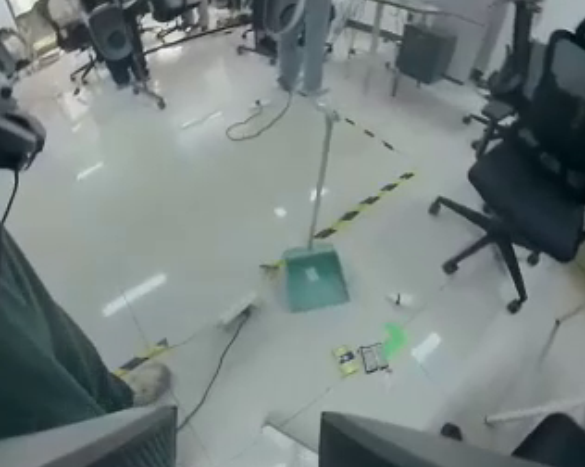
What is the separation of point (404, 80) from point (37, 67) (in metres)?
5.75

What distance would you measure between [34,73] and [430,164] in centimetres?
586.7

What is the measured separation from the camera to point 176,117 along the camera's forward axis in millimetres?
1975

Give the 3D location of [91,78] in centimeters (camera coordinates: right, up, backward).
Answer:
(-229.9, 196.8, -268.2)

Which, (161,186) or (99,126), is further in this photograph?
(99,126)

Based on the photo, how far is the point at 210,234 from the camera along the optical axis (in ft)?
4.21

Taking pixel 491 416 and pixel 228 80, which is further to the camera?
pixel 228 80

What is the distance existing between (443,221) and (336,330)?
0.89 metres

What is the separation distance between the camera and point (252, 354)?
94.8 cm

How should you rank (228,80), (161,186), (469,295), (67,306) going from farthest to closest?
(228,80)
(161,186)
(469,295)
(67,306)

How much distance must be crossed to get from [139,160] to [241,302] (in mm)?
1239

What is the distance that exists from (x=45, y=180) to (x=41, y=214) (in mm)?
372

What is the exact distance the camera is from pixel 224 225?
1.32 m

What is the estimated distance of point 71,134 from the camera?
1895mm

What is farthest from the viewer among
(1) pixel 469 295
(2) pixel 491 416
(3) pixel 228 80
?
(3) pixel 228 80

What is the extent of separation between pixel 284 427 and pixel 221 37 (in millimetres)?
4293

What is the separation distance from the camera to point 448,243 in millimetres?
1365

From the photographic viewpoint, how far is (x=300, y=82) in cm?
235.0

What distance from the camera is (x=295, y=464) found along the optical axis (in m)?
0.72

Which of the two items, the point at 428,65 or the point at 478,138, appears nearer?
the point at 478,138

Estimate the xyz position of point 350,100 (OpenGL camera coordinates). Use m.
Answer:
(0.487, 1.081, -2.238)

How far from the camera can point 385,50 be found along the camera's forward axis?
3.29 metres

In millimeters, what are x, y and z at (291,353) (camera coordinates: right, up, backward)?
(5, -439, -968)
